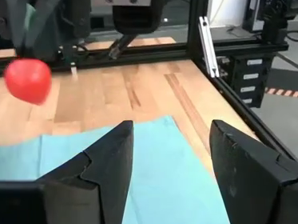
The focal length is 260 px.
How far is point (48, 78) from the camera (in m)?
0.150
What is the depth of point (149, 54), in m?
0.665
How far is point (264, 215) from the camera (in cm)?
6.5
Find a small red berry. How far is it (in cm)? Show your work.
Position in the image: (28, 79)
Edge pixels: (21, 99), (34, 59)
Size in the image = sqrt((34 - 21)^2 + (99 - 59)^2) = 42 px
True size ≈ 2.4 cm
Depth = focal length * true size / size in the image = 260 * 2.4 / 42 = 14.9 cm
